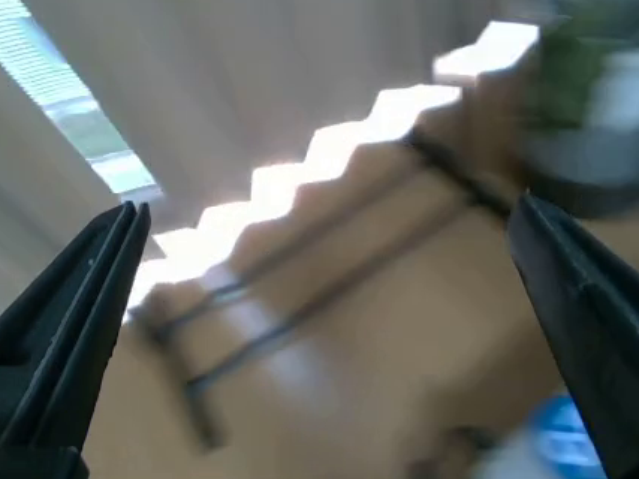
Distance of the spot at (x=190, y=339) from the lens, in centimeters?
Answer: 110.2
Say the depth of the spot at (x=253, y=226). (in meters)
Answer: 1.235
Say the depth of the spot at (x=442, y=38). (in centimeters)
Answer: 120.7
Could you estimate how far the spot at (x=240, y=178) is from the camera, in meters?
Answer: 1.165
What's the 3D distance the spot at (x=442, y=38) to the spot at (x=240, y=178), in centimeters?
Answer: 59.1
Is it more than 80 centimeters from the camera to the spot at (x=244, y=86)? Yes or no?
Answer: Yes
